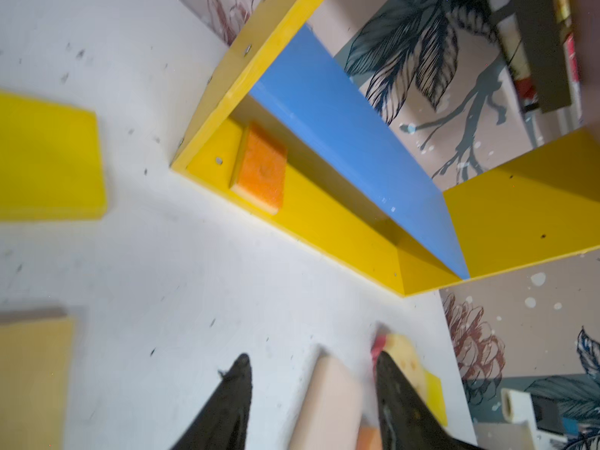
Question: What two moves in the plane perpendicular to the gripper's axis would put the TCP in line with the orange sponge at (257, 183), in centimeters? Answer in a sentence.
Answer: Move the gripper 6.6 cm to the left and 2.3 cm down.

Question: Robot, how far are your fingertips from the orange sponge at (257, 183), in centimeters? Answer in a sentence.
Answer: The distance from the fingertips to the orange sponge at (257, 183) is 25.8 cm.

